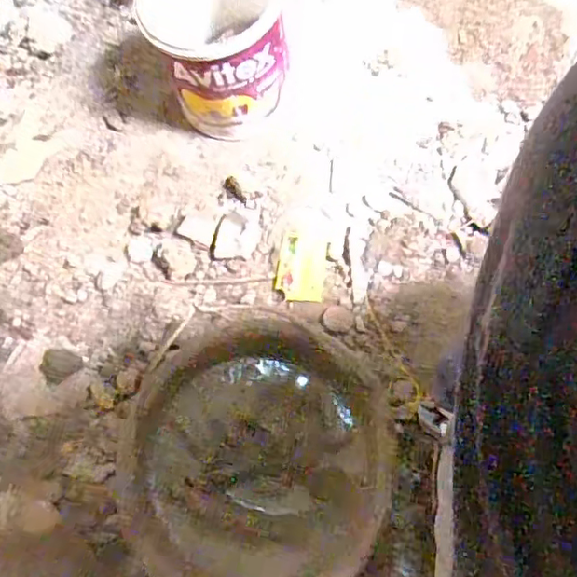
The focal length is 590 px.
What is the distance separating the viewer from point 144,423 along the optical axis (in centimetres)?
56.3

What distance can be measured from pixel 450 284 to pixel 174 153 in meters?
0.441

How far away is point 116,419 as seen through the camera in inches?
27.74

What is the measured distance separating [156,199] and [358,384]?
1.374ft

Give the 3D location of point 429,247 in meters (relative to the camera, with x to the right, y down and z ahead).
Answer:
(0.190, -0.056, 0.792)

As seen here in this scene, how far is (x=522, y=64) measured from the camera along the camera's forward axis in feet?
3.044

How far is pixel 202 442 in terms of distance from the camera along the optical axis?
56.5cm

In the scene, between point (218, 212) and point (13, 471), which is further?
point (218, 212)

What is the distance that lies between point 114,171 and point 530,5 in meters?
0.739

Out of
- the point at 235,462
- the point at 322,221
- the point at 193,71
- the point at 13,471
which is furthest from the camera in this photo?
the point at 322,221

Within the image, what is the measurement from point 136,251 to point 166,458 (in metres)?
0.339

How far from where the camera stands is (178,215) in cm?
83.4

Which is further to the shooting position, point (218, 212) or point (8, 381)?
point (218, 212)

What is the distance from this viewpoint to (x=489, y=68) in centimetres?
92.8

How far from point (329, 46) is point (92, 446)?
66.8cm

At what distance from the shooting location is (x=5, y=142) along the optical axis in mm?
887

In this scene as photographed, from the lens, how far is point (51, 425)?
69.6cm

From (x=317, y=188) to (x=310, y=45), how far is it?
0.245 meters

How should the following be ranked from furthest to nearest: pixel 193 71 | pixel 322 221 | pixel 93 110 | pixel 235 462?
pixel 93 110 → pixel 322 221 → pixel 193 71 → pixel 235 462

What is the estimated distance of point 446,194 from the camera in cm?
83.1

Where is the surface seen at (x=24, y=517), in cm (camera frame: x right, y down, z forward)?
(-27.5, 23.9, 62.9)

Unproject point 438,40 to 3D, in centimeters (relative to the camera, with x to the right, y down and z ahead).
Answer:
(24.4, -40.3, 94.0)

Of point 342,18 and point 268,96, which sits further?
point 342,18
